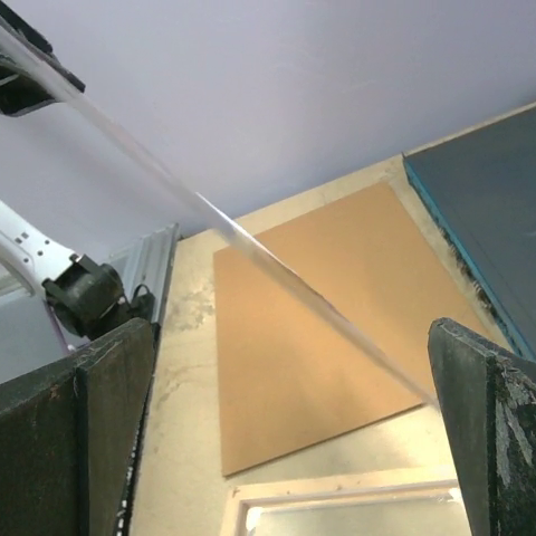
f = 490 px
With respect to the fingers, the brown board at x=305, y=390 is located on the right.
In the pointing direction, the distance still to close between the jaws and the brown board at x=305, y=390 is 15.3 centimeters.
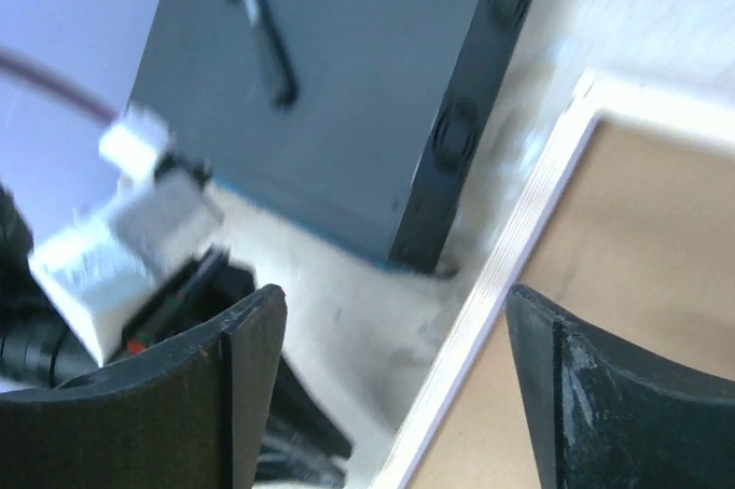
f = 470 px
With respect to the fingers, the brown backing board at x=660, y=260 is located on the right.
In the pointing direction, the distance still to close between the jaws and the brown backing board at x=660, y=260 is 3.8 centimeters.
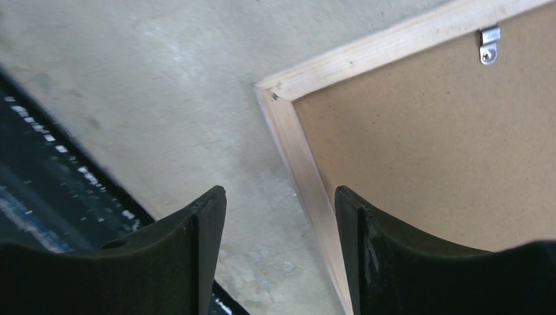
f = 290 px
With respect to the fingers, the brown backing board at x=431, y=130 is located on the right.
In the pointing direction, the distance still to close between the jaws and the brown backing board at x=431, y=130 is 3.0 centimeters.
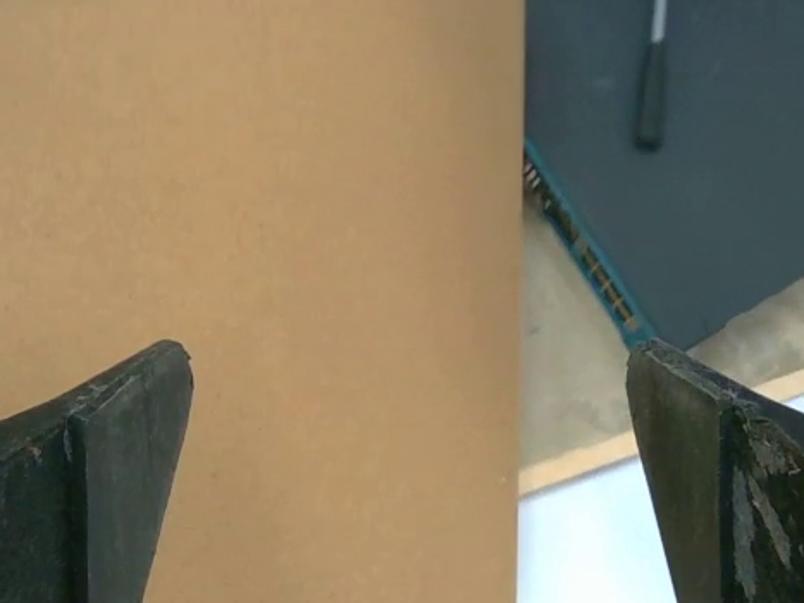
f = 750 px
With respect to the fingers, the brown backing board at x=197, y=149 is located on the left.
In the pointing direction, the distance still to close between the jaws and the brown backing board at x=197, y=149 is 12.6 centimeters.
